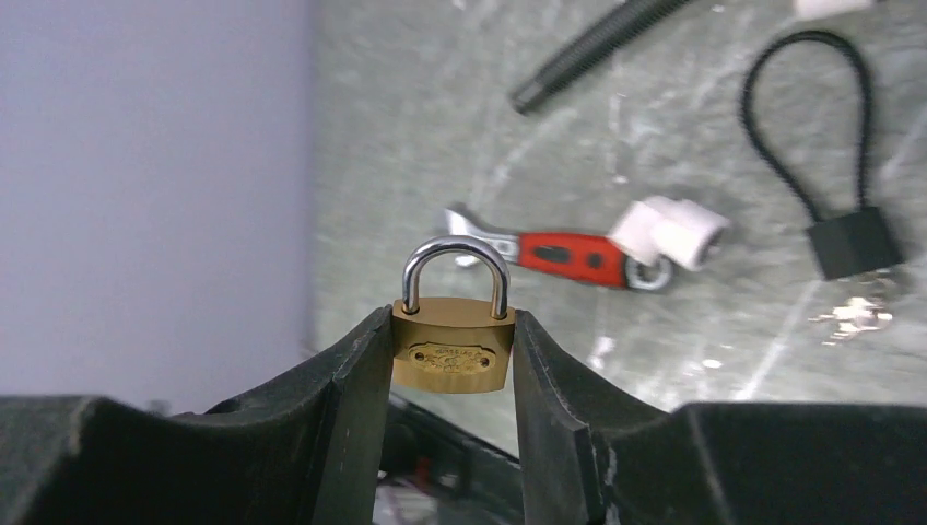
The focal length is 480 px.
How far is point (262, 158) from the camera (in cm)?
69.0
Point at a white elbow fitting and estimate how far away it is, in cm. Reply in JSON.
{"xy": [667, 229], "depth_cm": 29.1}
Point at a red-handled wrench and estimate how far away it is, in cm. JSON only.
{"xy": [574, 256], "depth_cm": 36.6}
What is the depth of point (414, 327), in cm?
14.8
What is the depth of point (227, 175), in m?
0.660
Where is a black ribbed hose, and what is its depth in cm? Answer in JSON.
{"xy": [597, 38], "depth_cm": 33.9}
